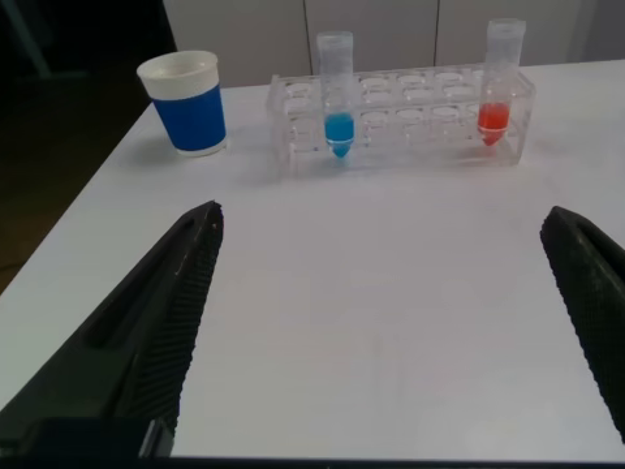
Answer this for the image: the point at (x=80, y=412) closer to the camera than the point at (x=34, y=108)? Yep.
Range to the point at (x=602, y=21)? Estimated at 1138 mm.
From this vantage point, how far off is the point at (x=395, y=233)? The depth is 338 mm.
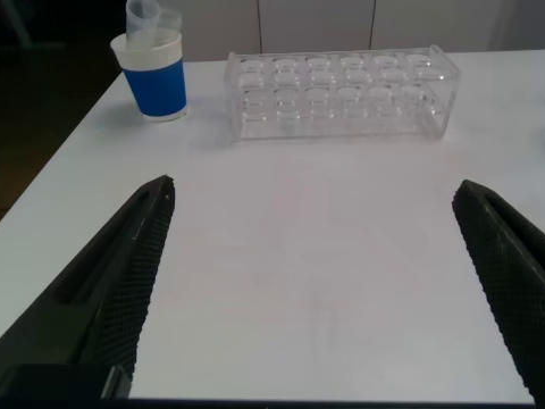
Answer this for the image: the point at (x=527, y=138) closer to the camera than the point at (x=89, y=257)? Nope.
Range to the point at (x=365, y=150)? Estimated at 388 mm.
From this vantage point, how far off is the point at (x=321, y=294)? The depth is 262 mm.
